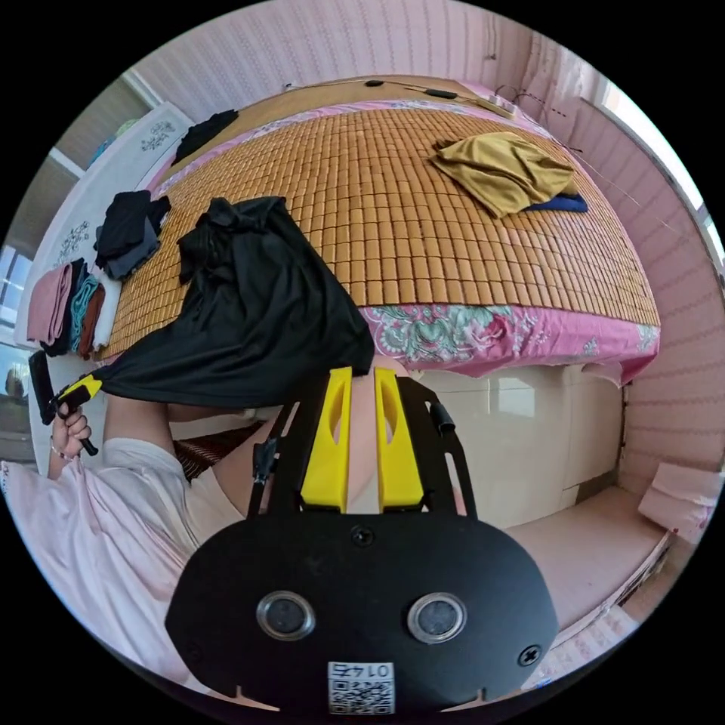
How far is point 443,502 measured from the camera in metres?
0.06

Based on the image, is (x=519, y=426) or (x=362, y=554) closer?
(x=362, y=554)

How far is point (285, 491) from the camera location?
58mm

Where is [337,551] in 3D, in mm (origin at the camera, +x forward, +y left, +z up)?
(40, 6, -44)

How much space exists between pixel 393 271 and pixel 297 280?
0.14 metres

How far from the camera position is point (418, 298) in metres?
0.28

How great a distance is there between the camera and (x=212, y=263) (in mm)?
294

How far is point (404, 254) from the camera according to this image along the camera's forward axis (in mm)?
293

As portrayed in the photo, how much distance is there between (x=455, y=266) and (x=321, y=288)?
0.669ft

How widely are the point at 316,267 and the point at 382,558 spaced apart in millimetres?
331

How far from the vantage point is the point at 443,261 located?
0.29 meters

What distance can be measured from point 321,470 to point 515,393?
3.019 feet

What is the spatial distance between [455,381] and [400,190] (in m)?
0.66

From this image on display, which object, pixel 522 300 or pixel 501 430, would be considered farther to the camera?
pixel 501 430

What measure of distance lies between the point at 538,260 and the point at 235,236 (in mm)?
538

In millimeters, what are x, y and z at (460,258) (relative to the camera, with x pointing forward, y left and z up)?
(285, -153, 174)

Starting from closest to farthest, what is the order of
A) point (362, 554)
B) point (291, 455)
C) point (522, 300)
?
point (362, 554), point (291, 455), point (522, 300)

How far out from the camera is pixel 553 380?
713 mm

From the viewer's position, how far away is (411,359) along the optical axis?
12.33 inches

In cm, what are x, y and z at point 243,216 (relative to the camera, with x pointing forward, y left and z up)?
(29.3, 22.0, 28.2)

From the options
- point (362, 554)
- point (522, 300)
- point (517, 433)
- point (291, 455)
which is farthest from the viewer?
point (517, 433)

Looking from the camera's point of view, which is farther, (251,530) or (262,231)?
(262,231)

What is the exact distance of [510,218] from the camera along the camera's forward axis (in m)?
0.28
